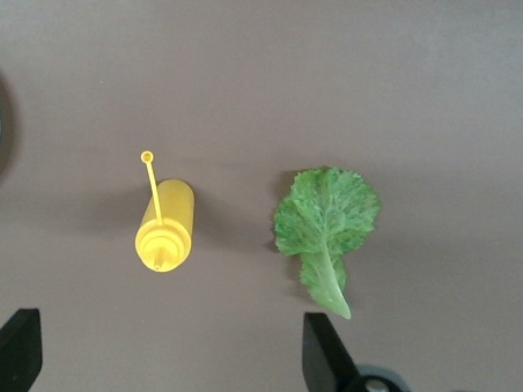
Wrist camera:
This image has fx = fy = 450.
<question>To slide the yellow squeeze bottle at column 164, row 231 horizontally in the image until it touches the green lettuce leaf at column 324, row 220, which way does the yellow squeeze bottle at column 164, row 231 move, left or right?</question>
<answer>Right.</answer>
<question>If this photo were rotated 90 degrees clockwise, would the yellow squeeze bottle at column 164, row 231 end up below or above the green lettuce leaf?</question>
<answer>Above.</answer>
